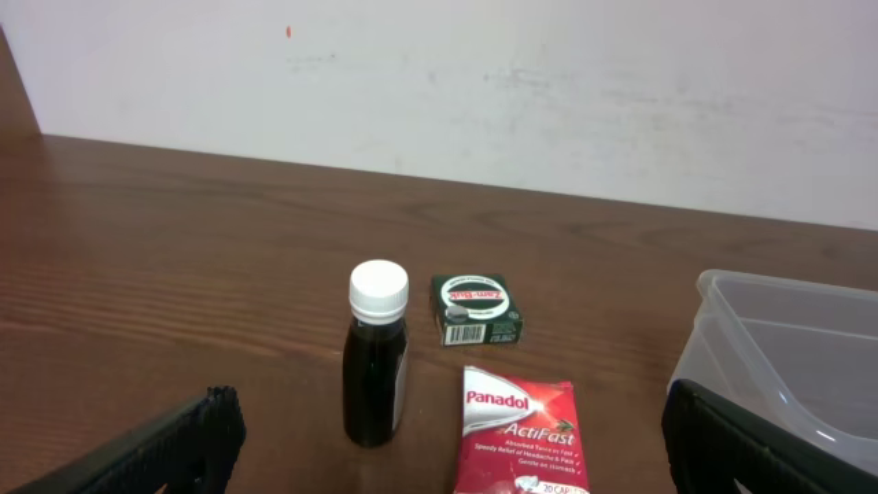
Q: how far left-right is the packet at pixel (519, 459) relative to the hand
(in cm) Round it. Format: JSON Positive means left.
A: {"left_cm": -4}
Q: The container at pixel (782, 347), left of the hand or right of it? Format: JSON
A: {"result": "right"}
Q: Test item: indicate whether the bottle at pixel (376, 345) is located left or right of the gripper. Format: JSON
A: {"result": "left"}
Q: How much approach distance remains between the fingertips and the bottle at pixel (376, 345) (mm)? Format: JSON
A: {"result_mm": 112}
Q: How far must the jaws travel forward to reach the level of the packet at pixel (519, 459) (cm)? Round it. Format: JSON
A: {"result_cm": 9}
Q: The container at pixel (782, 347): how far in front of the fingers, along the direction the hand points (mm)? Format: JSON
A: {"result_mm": 179}
